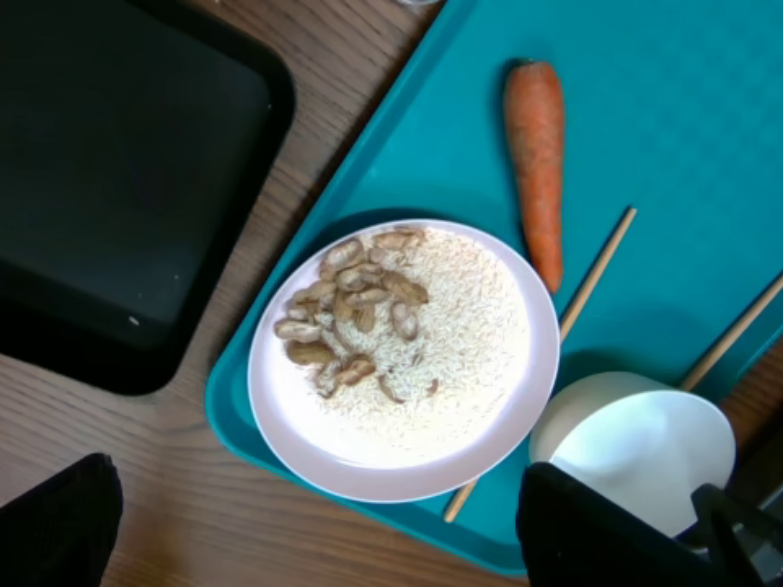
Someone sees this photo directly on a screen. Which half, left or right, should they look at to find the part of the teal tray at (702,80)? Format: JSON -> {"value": "right"}
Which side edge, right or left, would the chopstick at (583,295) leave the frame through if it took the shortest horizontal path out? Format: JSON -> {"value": "right"}
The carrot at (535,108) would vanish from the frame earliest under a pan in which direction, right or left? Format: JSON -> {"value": "left"}
